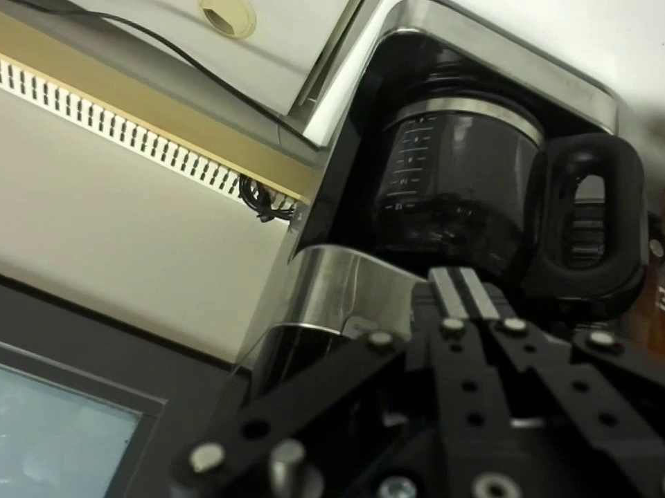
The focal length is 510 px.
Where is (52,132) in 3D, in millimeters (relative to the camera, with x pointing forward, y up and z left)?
(642, 142, 340)

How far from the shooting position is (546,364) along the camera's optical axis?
0.346 ft

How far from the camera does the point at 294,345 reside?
239mm

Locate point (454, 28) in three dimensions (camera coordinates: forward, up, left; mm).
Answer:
(353, 155, -86)

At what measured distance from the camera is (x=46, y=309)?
553 millimetres

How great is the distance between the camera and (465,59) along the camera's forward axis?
34.9cm

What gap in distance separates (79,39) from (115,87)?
8.5 cm

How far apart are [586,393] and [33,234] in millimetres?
631

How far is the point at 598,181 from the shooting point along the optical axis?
34.0cm

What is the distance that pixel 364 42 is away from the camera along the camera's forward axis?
0.426m

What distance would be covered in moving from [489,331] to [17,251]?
1.945ft

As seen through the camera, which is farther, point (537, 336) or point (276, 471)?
point (537, 336)

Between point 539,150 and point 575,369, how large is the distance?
28.1 cm

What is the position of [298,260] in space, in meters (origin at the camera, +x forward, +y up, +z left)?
(0.273, -0.006, 0.018)

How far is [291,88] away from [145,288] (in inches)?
12.21

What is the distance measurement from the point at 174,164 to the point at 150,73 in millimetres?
116

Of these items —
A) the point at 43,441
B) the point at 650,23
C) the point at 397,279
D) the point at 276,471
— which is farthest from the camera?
the point at 43,441

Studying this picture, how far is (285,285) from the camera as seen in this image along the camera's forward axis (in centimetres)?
27.2

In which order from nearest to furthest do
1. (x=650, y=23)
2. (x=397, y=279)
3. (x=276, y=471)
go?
(x=276, y=471) → (x=397, y=279) → (x=650, y=23)

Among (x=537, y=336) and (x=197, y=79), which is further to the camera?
(x=197, y=79)

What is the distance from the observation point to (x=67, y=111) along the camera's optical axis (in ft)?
2.032

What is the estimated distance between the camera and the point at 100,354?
21.68 inches

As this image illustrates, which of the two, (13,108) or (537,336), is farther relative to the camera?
(13,108)
